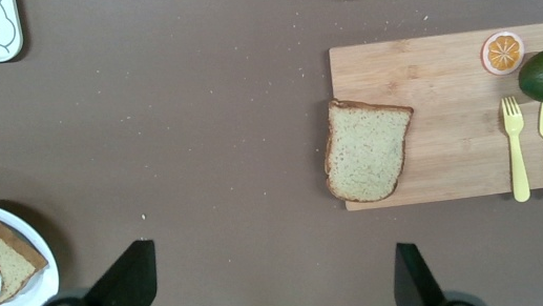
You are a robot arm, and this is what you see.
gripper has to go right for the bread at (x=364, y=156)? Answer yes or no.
yes
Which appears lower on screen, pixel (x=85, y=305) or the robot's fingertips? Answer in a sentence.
In the picture, pixel (x=85, y=305) appears lower than the robot's fingertips.
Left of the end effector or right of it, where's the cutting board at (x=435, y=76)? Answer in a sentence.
From the hand's current position, the cutting board at (x=435, y=76) is to the right.
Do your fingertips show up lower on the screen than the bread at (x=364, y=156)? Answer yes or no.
Yes.
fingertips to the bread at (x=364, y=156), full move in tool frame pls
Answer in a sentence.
Measured from the fingertips in the end effector's frame, the bread at (x=364, y=156) lies 9.6 cm right, 5.7 cm down and 39.4 cm forward.
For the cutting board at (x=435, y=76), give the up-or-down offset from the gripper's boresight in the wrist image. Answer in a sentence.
In the wrist camera image, the vertical offset of the cutting board at (x=435, y=76) from the gripper's pointing line is 5.3 cm up.
